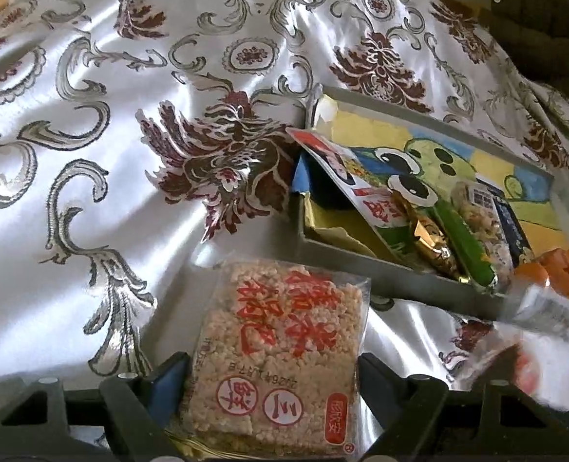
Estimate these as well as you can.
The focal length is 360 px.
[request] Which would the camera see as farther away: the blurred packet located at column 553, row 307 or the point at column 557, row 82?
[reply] point at column 557, row 82
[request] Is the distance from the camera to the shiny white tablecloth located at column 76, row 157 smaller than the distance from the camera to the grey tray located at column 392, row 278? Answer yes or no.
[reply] Yes
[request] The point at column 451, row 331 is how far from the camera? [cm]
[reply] 21.6
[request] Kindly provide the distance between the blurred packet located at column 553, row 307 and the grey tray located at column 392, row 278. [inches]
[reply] 5.6
